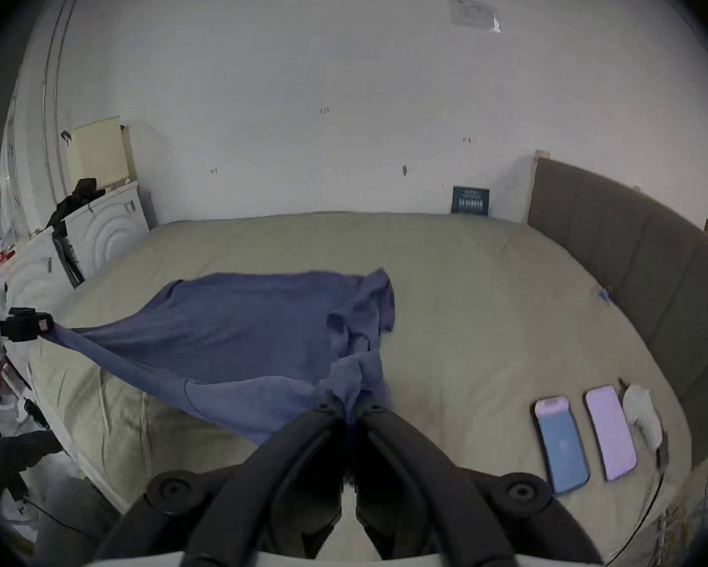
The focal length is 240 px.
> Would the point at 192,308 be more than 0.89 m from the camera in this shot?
No.
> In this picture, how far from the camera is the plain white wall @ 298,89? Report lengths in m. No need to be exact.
0.83
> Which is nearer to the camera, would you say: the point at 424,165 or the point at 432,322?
point at 432,322
